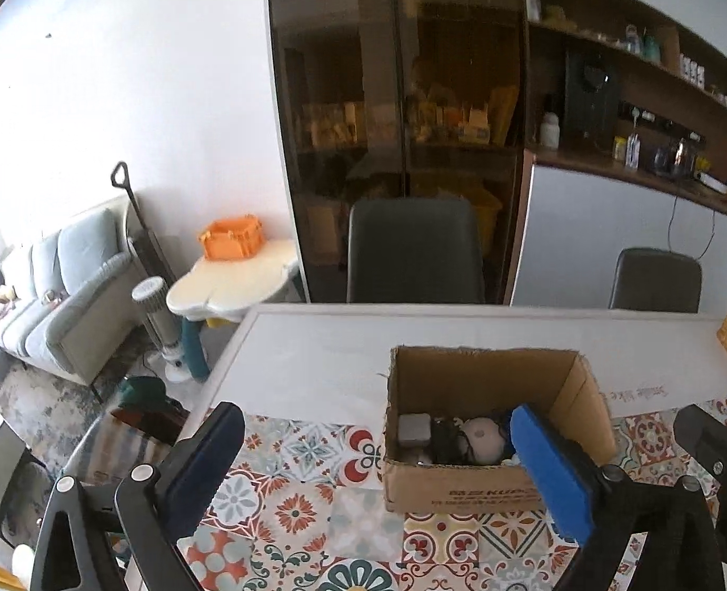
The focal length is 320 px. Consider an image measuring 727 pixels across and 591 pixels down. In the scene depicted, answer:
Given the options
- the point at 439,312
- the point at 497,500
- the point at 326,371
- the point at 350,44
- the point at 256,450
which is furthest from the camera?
the point at 350,44

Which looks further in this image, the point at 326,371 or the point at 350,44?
the point at 350,44

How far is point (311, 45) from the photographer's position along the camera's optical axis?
2.757ft

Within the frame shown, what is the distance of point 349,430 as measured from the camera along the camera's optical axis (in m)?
0.44

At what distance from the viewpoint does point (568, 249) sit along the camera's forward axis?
0.97m

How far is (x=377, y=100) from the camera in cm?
95.4

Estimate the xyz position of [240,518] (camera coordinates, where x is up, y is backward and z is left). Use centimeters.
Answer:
(-28.8, -32.7, 16.6)

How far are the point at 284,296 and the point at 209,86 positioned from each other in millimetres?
1128

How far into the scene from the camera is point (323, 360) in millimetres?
566

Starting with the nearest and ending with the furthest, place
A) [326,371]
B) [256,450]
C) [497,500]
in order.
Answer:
[497,500]
[256,450]
[326,371]

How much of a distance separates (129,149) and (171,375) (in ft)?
4.46

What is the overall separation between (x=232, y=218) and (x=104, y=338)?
104.5 cm

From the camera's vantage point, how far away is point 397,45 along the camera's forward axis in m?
0.81

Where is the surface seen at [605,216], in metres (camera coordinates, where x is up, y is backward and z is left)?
(0.288, -0.870, -0.832)

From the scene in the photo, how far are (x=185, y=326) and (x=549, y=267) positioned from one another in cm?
154.5

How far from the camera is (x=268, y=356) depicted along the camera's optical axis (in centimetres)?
58.1

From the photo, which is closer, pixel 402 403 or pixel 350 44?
pixel 402 403

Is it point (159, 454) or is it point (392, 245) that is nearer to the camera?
point (159, 454)

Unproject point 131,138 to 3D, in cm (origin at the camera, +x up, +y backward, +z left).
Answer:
(94.3, -138.3, 137.5)

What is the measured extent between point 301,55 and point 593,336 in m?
1.18

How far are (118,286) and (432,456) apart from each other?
1932 mm

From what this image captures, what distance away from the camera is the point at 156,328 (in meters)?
1.38

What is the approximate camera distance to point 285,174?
1.10m
